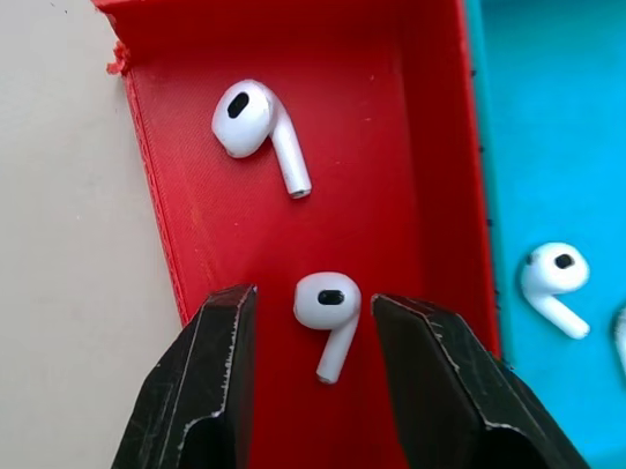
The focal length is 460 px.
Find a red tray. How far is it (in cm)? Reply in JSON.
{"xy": [370, 75], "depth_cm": 11.9}
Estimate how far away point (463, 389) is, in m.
0.065
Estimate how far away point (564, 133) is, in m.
0.128
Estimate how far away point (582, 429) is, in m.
0.144
